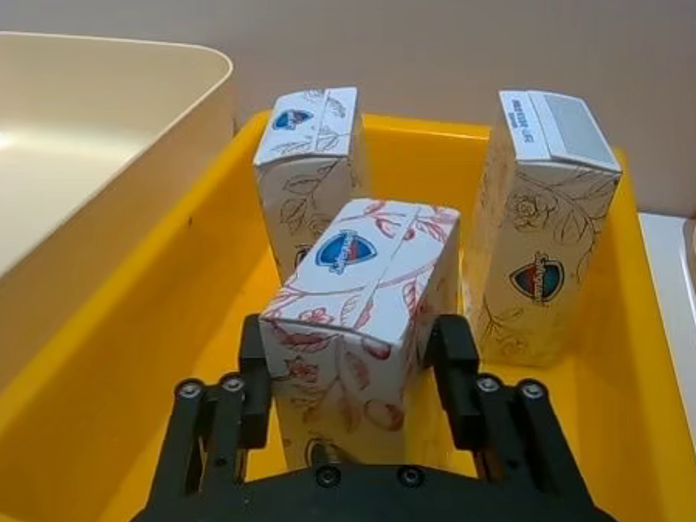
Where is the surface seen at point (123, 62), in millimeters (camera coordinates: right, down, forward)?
(-150, -132, 391)

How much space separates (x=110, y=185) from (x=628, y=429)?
203 millimetres

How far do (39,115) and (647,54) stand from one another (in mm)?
403

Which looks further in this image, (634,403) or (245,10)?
(245,10)

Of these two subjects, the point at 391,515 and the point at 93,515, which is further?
the point at 93,515

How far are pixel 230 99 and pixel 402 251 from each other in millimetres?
223

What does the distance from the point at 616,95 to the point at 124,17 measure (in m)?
0.305

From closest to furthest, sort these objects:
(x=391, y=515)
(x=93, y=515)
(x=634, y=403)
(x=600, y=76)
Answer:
1. (x=391, y=515)
2. (x=634, y=403)
3. (x=93, y=515)
4. (x=600, y=76)

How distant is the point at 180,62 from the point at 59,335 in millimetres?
246

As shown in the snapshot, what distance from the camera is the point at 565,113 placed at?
23.1cm

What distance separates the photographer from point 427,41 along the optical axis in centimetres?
34.0

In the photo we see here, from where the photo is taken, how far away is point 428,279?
0.155 m

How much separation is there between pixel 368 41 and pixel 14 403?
0.271m

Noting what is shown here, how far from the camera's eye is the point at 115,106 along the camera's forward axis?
0.412m

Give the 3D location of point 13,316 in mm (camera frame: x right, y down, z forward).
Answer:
(-114, 19, 204)

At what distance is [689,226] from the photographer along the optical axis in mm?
358

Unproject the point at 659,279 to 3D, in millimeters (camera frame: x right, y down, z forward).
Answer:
(161, 9, 322)

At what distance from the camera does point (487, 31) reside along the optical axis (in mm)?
329

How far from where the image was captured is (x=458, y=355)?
0.519 ft

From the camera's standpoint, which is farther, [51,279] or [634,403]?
[51,279]

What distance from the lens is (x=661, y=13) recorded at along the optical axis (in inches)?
11.92

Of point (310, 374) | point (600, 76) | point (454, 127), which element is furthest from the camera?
point (600, 76)

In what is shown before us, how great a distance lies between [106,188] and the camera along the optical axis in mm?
241
